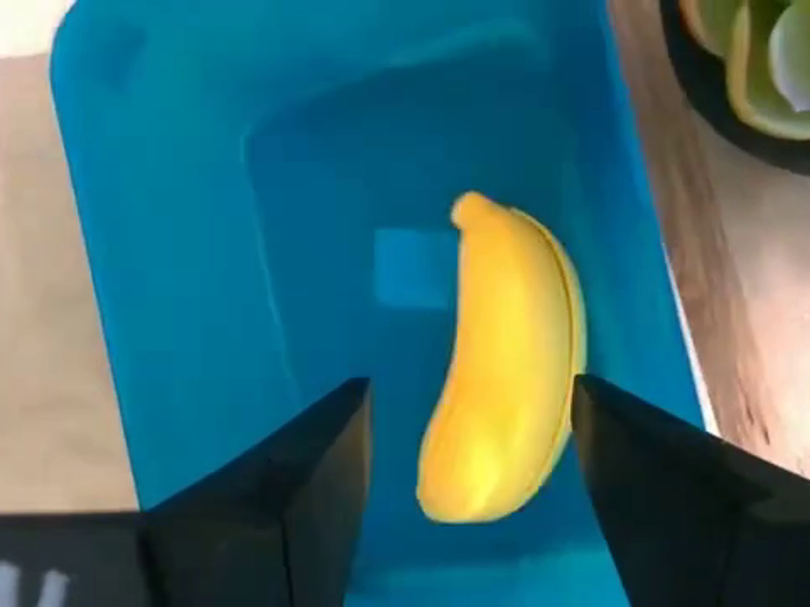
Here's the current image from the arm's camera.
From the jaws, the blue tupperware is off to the left as seen in the photo.
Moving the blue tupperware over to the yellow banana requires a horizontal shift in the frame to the right.
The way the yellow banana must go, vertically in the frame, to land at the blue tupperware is up.
